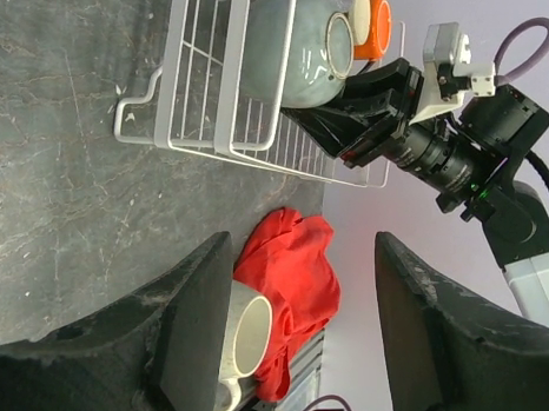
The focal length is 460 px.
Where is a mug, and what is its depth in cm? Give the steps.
Pixel: (250, 311)
Edges: (236, 407), (254, 290)
Size in the image = √((254 − 236)² + (407 − 290)²) = 118 px
Physical size ≈ 11.5 cm
Distance = focal length × physical size / size in the image = 460 × 11.5 / 118 = 44.8 cm
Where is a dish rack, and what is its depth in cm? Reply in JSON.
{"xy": [192, 108], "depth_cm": 46.2}
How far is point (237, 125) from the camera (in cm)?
54.4
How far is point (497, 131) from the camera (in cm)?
41.5
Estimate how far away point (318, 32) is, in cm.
35.6
